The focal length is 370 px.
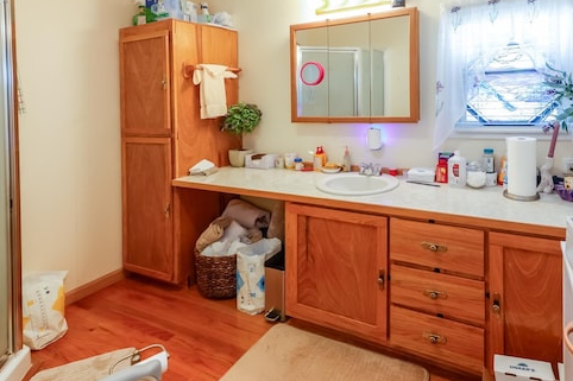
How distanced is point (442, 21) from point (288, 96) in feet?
3.64

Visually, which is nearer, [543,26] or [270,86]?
[543,26]

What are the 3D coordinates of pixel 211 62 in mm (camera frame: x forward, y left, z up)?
(2643, 518, 897)

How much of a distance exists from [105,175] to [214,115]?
0.87 meters

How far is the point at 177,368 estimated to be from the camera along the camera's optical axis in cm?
186

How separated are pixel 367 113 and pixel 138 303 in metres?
1.91

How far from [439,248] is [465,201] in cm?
29

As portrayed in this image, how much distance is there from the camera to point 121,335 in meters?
2.17

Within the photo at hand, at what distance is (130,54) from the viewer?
8.48 ft

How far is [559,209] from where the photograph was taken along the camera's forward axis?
58.8 inches

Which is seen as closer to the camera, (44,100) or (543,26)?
(543,26)

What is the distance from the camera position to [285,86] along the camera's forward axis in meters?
2.65

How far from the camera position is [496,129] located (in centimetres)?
197

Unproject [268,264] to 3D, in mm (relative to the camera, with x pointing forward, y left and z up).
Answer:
(2304, 105, -447)

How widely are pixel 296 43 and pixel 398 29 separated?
2.30ft

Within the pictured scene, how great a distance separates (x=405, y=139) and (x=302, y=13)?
3.68 feet

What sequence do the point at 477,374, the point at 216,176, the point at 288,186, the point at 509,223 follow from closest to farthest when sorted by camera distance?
the point at 509,223 → the point at 477,374 → the point at 288,186 → the point at 216,176

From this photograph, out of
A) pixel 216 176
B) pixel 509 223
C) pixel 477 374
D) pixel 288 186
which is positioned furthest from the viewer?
pixel 216 176

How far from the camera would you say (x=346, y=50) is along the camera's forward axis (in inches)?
90.9

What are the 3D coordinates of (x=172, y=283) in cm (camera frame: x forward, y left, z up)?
(259, 75, -62)

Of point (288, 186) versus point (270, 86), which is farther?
point (270, 86)

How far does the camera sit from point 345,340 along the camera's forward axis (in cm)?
202

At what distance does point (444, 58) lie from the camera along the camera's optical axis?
6.64 feet
